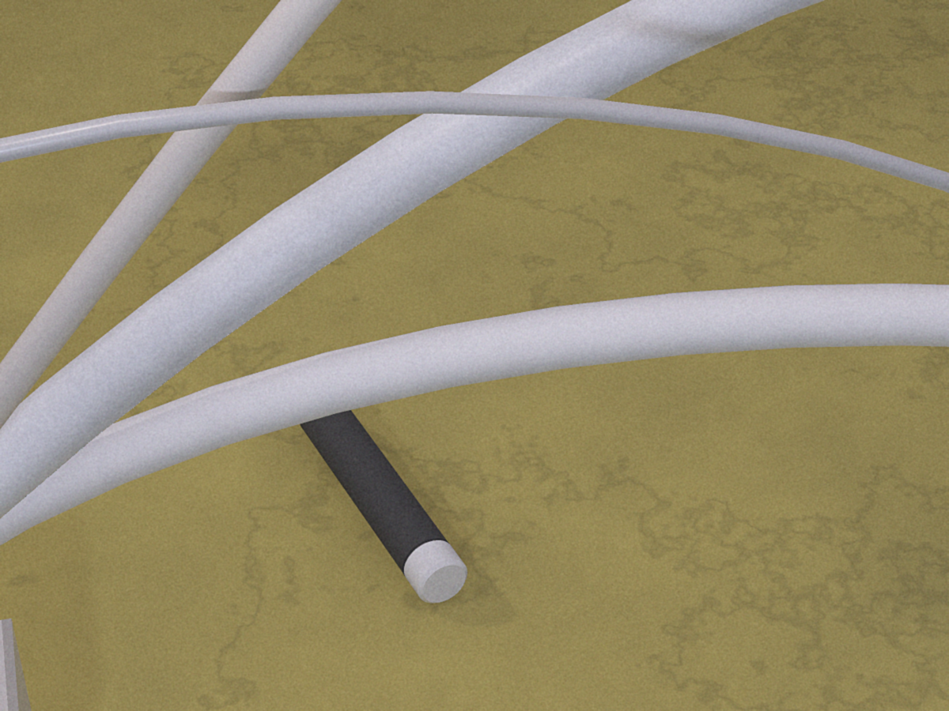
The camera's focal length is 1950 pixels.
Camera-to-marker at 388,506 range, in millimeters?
505
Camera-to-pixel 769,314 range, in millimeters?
356
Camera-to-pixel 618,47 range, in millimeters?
349
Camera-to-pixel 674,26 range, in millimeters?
351
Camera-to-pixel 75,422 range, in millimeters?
356
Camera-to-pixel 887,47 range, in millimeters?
721
